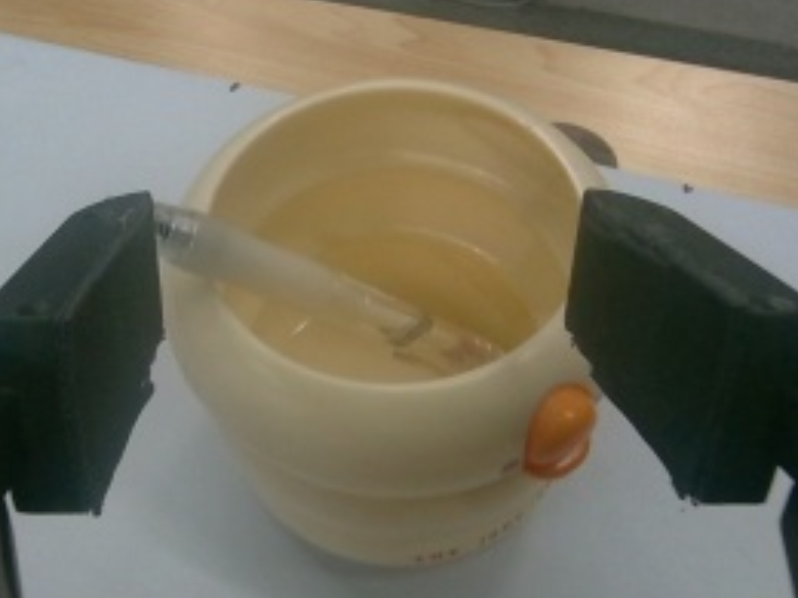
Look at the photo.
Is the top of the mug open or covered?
Open
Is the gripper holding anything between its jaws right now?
The jaws are open on either side of the mug, and they don't appear to be gripping anything.
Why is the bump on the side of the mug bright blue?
The bump on the side of the mug is actually orange, not blue.
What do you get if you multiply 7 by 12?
84
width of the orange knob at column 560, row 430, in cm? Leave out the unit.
1.2
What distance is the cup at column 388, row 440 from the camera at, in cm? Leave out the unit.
12.0
